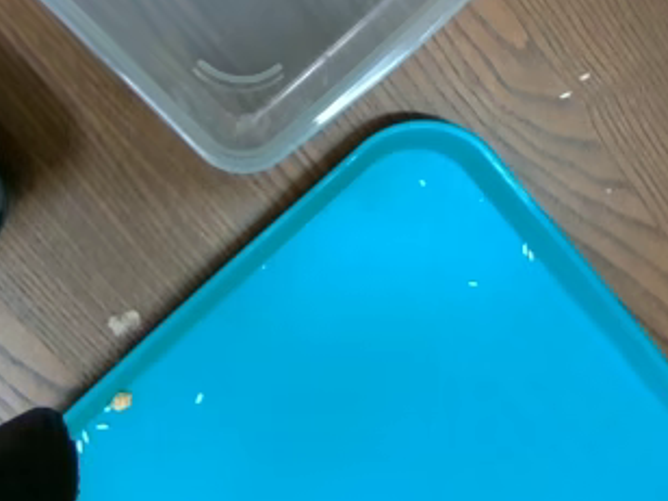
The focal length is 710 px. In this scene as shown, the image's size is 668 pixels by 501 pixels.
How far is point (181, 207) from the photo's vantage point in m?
0.344

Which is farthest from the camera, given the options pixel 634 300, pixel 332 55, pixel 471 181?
pixel 634 300

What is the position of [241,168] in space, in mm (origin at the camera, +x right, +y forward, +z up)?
(-42, 330, 38)

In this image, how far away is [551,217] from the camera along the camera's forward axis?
1.220 feet

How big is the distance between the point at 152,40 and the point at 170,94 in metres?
0.025

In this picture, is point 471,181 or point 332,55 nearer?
point 332,55

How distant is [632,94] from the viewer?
364mm

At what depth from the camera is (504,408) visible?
39.1 cm

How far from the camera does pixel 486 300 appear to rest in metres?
0.374

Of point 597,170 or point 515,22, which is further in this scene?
point 597,170

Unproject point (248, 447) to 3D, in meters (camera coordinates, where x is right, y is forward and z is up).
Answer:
(-0.042, 0.374, -0.100)

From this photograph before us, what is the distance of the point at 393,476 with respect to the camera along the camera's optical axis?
1.278 feet

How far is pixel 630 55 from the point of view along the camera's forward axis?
1.177 ft

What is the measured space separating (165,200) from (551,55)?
0.208 m

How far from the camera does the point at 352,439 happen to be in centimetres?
38.1

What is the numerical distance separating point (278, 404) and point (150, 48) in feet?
0.605

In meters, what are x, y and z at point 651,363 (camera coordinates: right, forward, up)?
(0.182, 0.391, -0.065)

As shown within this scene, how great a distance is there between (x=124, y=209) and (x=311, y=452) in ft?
0.512

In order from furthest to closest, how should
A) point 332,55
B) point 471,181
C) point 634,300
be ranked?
point 634,300 > point 471,181 > point 332,55

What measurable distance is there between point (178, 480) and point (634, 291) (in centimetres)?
26.5

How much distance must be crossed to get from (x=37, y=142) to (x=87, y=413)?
12.9 centimetres

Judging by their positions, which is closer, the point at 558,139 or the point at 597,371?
the point at 558,139

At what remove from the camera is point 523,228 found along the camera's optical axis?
0.364 meters
